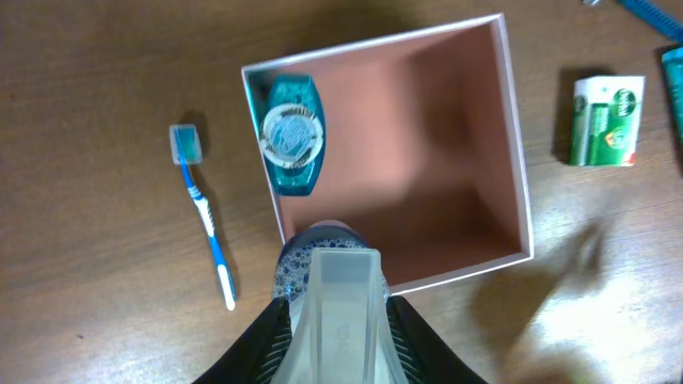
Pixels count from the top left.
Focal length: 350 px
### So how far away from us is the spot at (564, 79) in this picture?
35.3 cm or so.

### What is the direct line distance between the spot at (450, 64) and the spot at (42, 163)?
Around 40.2 cm.

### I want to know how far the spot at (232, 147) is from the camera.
About 33.7 cm from the camera.

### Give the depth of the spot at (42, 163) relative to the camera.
Around 32.4 cm.

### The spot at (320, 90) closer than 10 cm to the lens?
no

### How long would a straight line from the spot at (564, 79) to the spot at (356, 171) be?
About 23.3 cm, straight-line.

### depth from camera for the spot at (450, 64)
33.7 cm from the camera.

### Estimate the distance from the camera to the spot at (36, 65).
Approximately 31.1 cm.

